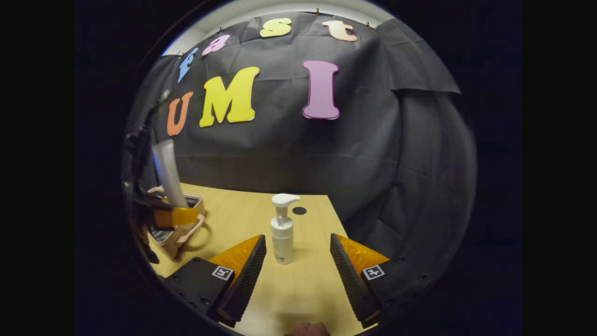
Give me the depth of the bottle at (282,233). A rough figure will do.
Around 10 inches.
Okay, how far behind the spot at pixel (202,229) does the spot at pixel (382,163) sit? A rough figure will do.
Around 13 inches, I think.
Quick check: how far is the spot at pixel (254,189) from the bottle at (282,233)? A rough figure will do.
It's about 19 inches.
Compared with the spot at pixel (420,136), is the spot at pixel (185,186) closer to the camera?
No.
Where along the depth axis is the spot at pixel (292,144), counting from the camera? A rough figure will do.
About 24 inches from the camera.
Is the spot at pixel (254,189) nearer the camera than the spot at pixel (298,262), or is it the reverse?
The spot at pixel (298,262), it seems.
